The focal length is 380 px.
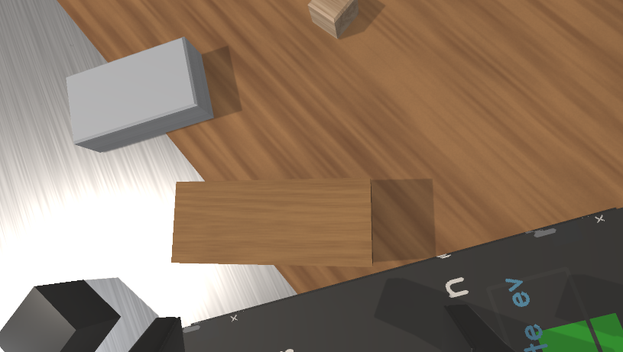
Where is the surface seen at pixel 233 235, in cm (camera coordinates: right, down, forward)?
(-3.3, 2.5, 16.1)

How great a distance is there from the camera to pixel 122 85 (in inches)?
7.69

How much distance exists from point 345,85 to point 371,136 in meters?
0.03

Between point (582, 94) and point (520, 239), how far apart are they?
7.6cm

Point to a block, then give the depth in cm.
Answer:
(274,222), 15.9 cm

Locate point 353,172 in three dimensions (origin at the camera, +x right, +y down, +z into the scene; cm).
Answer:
(2.1, -0.2, 18.9)

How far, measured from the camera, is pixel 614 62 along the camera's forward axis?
17.7cm

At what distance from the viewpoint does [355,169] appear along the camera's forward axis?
0.621 ft

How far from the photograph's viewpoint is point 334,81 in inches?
7.84

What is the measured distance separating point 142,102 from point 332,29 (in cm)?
10.4

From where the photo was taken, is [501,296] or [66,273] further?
[66,273]

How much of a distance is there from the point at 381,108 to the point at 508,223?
0.08 meters

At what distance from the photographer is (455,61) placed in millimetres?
190

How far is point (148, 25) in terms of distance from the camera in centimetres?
22.5

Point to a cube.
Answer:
(57,324)

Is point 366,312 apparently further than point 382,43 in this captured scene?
No

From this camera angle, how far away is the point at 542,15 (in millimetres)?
187

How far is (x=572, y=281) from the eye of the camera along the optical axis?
0.510 feet

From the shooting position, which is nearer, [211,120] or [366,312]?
[366,312]
